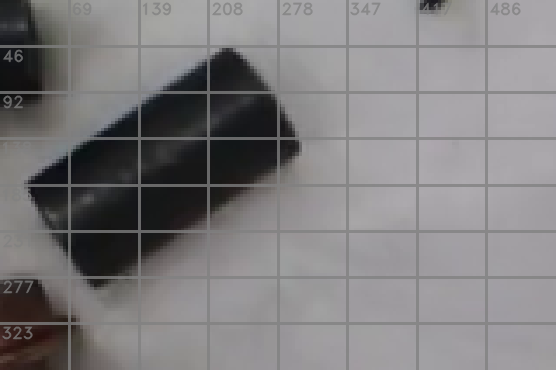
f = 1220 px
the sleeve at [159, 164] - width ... 0.6 in
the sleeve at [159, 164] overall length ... 1.2 in
